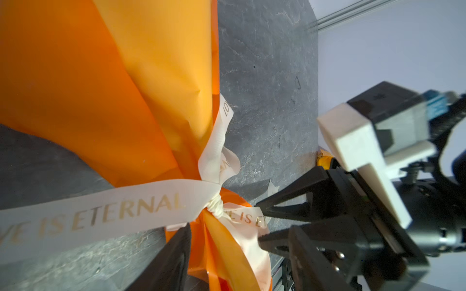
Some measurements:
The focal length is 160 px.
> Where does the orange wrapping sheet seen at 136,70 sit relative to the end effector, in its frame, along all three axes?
left: 5.7 centimetres, up: 8.1 centimetres and forward: 4.3 centimetres
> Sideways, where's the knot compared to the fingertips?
left: 1.7 centimetres
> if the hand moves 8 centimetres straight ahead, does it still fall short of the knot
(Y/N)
N
